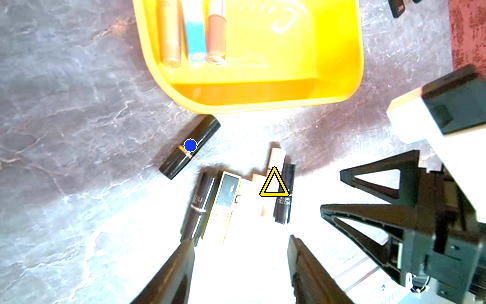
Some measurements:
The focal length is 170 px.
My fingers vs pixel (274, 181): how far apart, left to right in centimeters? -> Right: 4.4 cm
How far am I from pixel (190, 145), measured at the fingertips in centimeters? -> 11.8 cm
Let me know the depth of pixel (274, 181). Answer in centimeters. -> 22.4 cm
